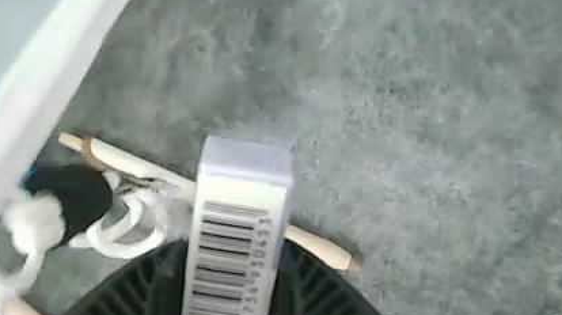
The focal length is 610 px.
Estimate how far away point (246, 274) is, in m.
0.117
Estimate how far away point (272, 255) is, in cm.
11.6
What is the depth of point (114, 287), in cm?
11.2
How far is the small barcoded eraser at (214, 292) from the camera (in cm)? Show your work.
Physical size ≈ 1.7 cm
Opposite edges: (183, 289), (270, 300)
Apparent size = √((270 − 183)² + (300 − 289)²) = 88 px
Depth = focal length × physical size ÷ apparent size = 610 × 1.7 ÷ 88 = 11.8 cm
